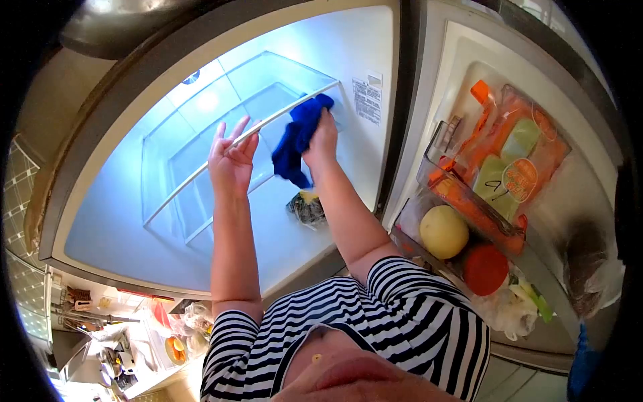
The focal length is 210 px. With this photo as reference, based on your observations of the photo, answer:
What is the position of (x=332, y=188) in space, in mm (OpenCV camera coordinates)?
(26, -45, 377)

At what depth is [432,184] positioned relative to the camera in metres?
0.193

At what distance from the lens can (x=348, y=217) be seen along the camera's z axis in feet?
1.278

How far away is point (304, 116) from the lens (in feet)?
1.101

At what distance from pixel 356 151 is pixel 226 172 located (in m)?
0.316

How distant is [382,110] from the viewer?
300 mm

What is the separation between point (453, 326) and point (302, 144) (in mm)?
353

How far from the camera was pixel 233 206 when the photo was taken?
0.315 meters

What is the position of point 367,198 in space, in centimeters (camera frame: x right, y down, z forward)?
(15.2, -4.4, 61.8)

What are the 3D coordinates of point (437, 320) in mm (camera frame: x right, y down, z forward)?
(120, 108, 160)

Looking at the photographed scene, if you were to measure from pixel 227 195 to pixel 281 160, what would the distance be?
0.467 feet

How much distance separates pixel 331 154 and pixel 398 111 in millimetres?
148

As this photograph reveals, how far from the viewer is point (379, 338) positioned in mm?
181

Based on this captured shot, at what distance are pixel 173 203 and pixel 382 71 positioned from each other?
549 mm

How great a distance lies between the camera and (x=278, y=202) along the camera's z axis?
756 mm

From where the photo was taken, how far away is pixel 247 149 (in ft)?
1.071

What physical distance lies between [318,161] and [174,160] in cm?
50.6

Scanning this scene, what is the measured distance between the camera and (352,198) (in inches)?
15.17
